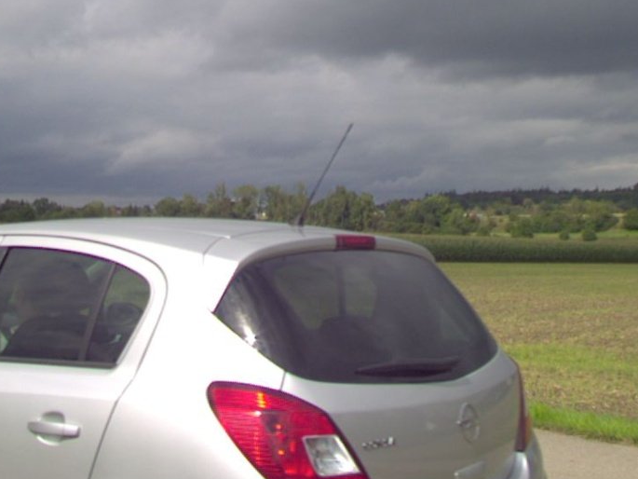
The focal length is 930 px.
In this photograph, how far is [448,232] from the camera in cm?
220

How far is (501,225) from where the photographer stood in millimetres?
2178

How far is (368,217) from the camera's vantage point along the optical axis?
105 inches

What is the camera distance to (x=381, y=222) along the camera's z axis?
2314mm

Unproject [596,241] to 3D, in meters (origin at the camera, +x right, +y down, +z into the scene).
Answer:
(0.57, 0.00, 2.00)

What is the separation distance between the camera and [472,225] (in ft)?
7.19

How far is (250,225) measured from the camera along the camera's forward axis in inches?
99.8

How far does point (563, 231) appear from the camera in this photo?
2.05 metres

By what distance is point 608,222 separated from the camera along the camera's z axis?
2046 millimetres

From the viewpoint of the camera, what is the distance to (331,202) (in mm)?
2540
